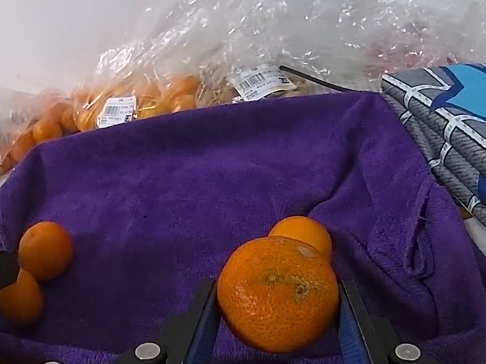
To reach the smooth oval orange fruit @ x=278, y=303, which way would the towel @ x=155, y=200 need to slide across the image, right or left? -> right
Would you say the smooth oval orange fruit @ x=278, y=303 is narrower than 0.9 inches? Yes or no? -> no
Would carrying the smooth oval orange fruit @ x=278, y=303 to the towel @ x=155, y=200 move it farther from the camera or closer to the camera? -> farther
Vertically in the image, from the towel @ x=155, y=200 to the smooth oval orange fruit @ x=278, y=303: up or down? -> down
